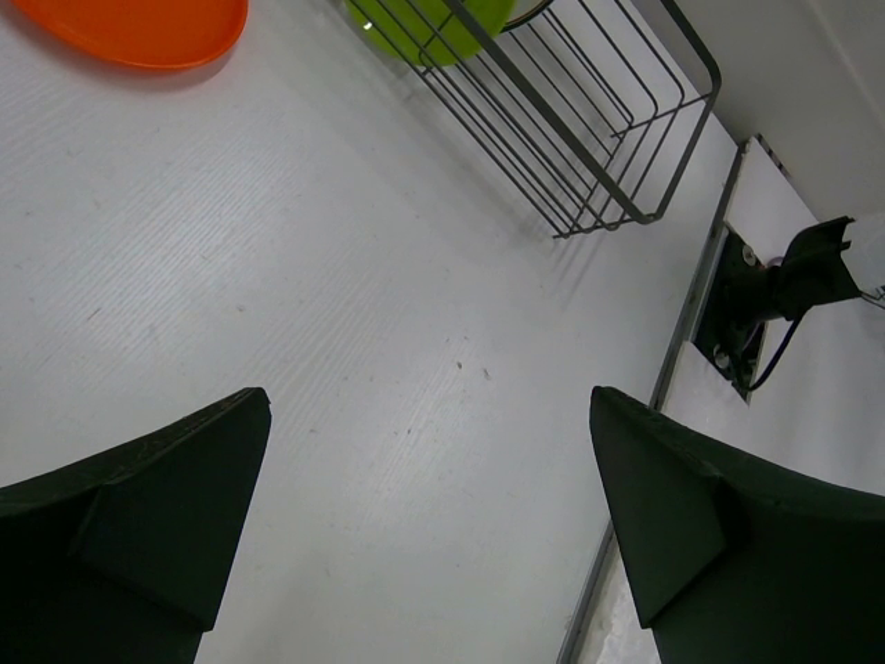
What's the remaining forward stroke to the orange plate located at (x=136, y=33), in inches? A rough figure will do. 11 in more.
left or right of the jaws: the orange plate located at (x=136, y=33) Left.
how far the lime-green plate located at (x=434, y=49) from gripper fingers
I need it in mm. Looks like 377 mm.
